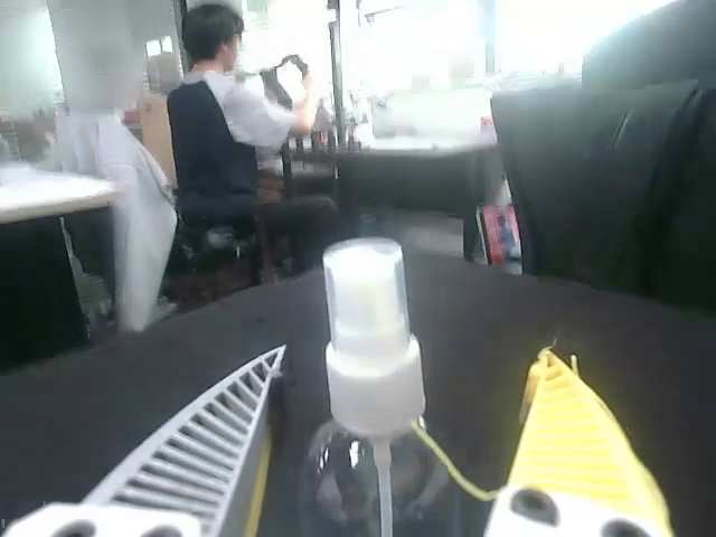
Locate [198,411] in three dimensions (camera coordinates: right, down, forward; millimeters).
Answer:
(-28, 29, 99)

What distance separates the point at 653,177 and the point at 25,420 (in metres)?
0.508

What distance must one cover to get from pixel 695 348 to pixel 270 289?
34.6 centimetres

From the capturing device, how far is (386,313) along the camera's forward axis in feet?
0.334

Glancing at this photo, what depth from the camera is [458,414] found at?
0.292 metres

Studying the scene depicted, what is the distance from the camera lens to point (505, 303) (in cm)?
43.0

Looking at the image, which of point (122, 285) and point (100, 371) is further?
point (122, 285)

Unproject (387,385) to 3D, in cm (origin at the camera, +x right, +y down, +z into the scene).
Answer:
(0.9, 2.5, 10.3)

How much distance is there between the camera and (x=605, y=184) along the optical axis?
0.479 m

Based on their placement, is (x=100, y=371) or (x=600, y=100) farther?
(x=600, y=100)

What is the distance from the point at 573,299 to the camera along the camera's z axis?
1.408 feet

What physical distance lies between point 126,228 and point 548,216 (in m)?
1.088

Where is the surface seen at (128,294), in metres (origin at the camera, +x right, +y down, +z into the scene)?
(-0.568, 0.086, 1.347)

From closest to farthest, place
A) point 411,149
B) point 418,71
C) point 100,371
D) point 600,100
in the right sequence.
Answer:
point 100,371 < point 600,100 < point 411,149 < point 418,71

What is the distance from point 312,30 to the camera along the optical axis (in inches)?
101.85

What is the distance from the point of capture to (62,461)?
27.3 cm

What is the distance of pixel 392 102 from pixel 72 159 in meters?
1.433

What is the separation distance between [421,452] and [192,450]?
4.8cm

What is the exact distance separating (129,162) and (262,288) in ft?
3.337

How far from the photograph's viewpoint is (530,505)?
76mm

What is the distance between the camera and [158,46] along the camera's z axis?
2429 mm

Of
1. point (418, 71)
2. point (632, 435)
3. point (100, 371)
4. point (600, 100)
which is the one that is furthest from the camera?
point (418, 71)

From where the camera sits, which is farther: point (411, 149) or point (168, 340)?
point (411, 149)
